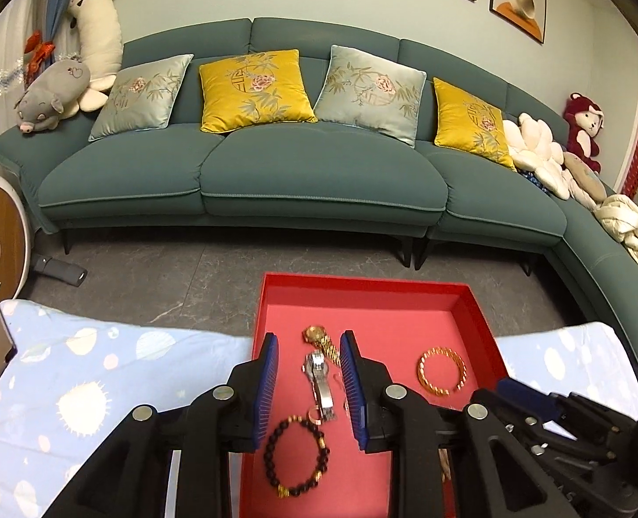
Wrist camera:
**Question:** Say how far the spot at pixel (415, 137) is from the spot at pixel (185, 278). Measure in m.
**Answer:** roughly 1.007 m

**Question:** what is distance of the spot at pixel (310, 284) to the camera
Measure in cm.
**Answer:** roughly 27.9 cm

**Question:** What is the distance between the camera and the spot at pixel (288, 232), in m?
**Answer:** roughly 1.057 m

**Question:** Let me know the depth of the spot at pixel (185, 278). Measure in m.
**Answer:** roughly 0.819 m

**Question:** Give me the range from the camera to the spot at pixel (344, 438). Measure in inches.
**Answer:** roughly 7.7 in

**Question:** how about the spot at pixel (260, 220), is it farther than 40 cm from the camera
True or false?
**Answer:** true

